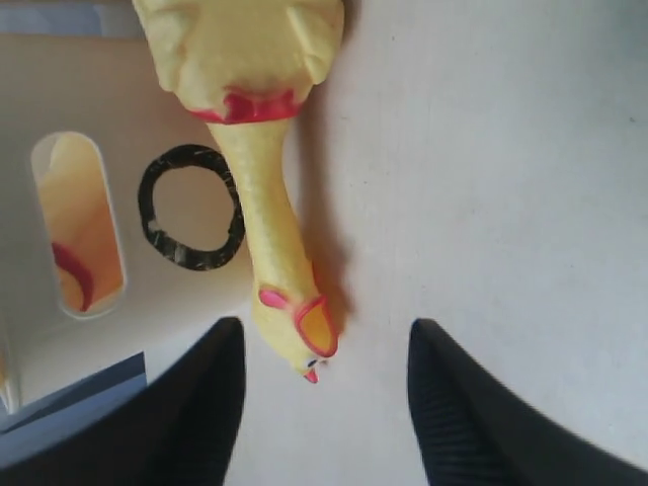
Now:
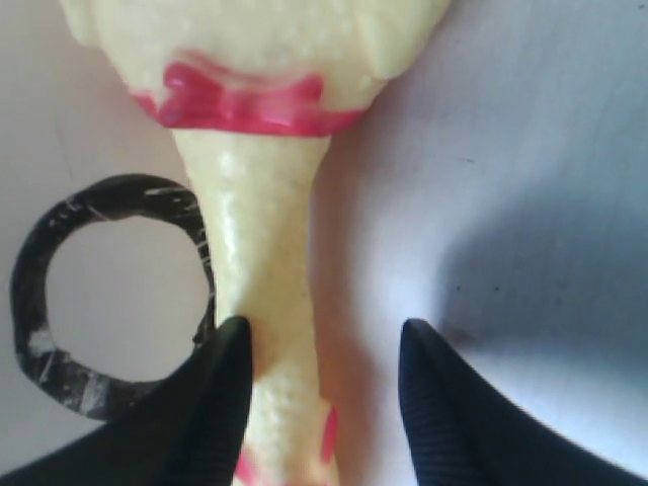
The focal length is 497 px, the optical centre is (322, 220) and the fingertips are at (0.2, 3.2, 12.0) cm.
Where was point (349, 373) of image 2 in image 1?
[315, 248]
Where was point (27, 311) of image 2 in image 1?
[145, 211]
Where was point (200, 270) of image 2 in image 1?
[227, 193]
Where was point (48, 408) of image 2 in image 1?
[159, 257]
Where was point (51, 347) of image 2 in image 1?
[158, 229]
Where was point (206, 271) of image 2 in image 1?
[230, 194]
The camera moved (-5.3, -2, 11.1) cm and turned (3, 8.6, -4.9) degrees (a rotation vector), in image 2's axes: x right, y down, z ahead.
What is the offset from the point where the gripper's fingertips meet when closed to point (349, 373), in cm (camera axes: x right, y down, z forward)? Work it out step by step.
Match in image 1: (315, 248)
Lens distortion: small
Corrected for the turn = (315, 248) rotated by (-3, -8.6, 4.9) degrees = (236, 271)
Disparity in x = 236 - 349 = -113 px
Pixels from centre = 236 - 322 = -86 px
Depth = (focal length × move right - pixels from centre × move ahead) / disparity = (497 × (-5.3) - (-86) × 11.1) / (-113) = (-2634.1 - (-954.6)) / (-113) = -1679.5 / (-113) = 14.9 cm
Right of the camera = (x - centre x) × depth / focal length = (349 - 322) × 14.9 / 497 = 0.8 cm
Down from the camera = (y - centre y) × depth / focal length = (373 - 220) × 14.9 / 497 = 4.6 cm
From the fingertips = (right, down, depth) - fingertips = (0.8, 4.6, 14.9) - (0.2, 3.2, 12.0) = (0.6, 1.4, 2.9) cm
Would the fingertips close on that exact spot? no
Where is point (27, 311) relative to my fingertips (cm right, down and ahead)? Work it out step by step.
Match in image 1: (145, 211)
Lens distortion: small
Corrected for the turn = (145, 211) rotated by (-3, -8.6, 4.9) degrees = (56, 218)
Disparity in y = 218 - 311 = -93 px
Pixels from centre = 218 - 220 = -2 px
Depth = (focal length × move down - pixels from centre × move ahead) / disparity = (497 × (-2) - (-2) × 11.1) / (-93) = (-994 - (-22.2)) / (-93) = -971.8 / (-93) = 10.4 cm
Right of the camera = (x - centre x) × depth / focal length = (27 - 322) × 10.4 / 497 = -6.2 cm
Down from the camera = (y - centre y) × depth / focal length = (311 - 220) × 10.4 / 497 = 1.9 cm
From the fingertips = (right, down, depth) - fingertips = (-6.2, 1.9, 10.4) - (0.2, 3.2, 12.0) = (-6.4, -1.3, -1.6) cm
Would the fingertips close on that exact spot? no
